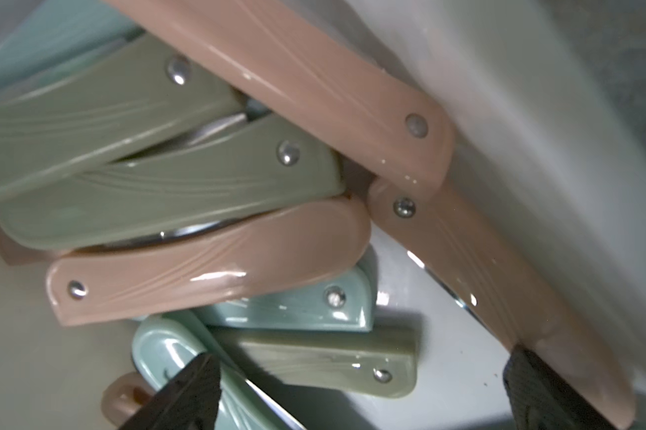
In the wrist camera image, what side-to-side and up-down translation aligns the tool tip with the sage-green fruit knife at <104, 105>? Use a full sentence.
Getting the TCP in line with the sage-green fruit knife at <104, 105> takes 0.06 m left and 0.07 m up.

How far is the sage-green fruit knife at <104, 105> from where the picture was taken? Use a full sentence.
The camera depth at the sage-green fruit knife at <104, 105> is 0.08 m.

